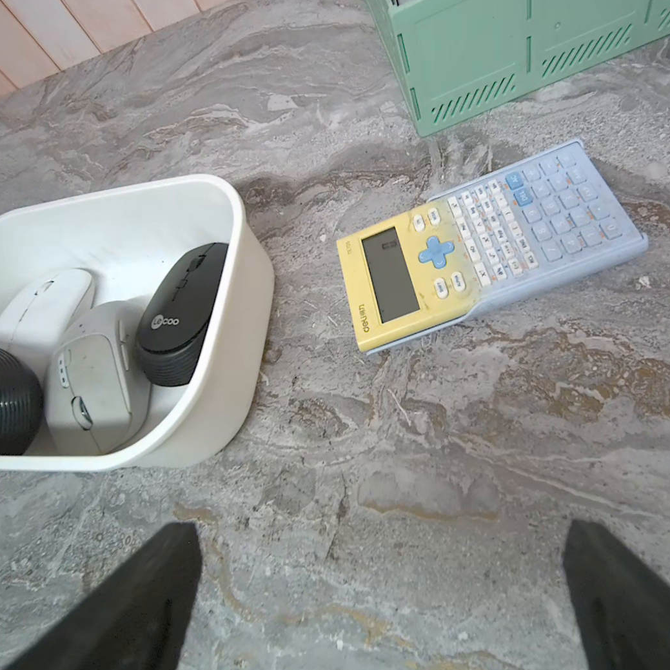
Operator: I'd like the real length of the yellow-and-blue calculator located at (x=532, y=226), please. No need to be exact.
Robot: 0.16 m.
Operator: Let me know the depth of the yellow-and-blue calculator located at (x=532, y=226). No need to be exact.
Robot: 0.25 m.
